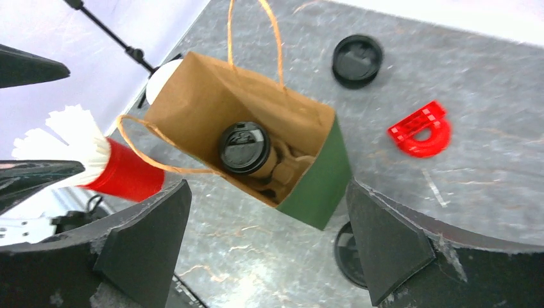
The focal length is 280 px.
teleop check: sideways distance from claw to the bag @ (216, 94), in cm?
left: 8.0
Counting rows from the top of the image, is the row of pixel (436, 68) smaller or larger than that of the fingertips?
smaller
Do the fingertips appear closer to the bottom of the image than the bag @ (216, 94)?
yes
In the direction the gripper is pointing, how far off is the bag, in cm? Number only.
25.2
